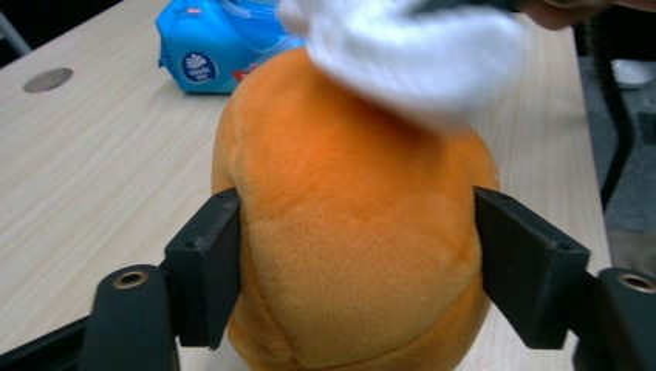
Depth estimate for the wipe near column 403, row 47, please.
59 mm.
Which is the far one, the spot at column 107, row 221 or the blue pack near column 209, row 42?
The blue pack near column 209, row 42.
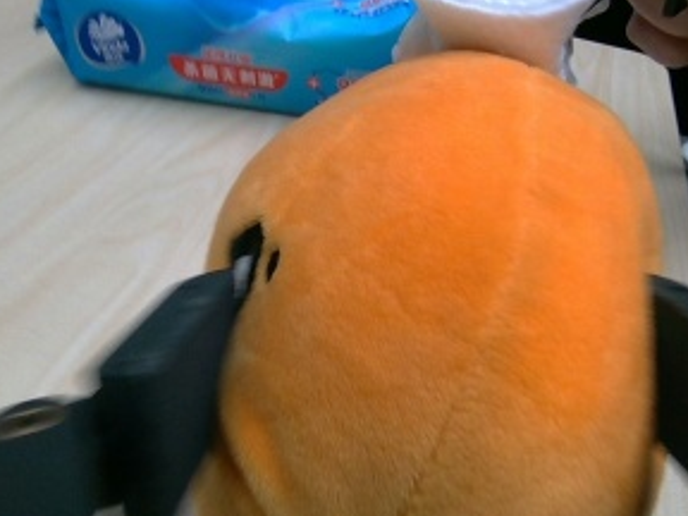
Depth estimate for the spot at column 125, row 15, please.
259 mm.
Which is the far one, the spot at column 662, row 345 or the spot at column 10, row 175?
The spot at column 10, row 175.
